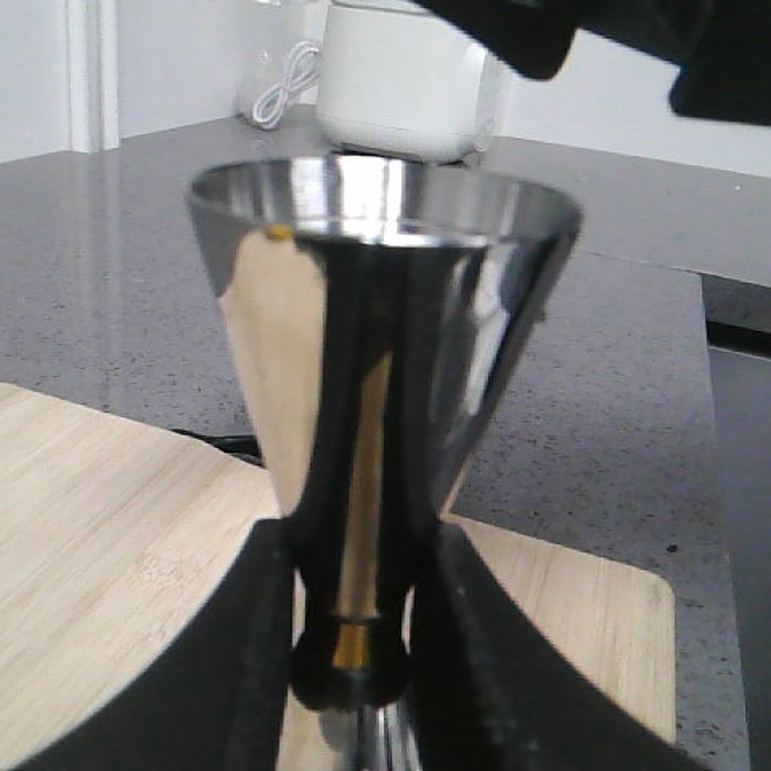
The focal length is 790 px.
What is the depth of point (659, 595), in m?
0.26
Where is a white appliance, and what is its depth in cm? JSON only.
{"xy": [410, 89], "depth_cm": 89.8}
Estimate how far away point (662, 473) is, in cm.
36.4
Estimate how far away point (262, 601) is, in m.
0.09
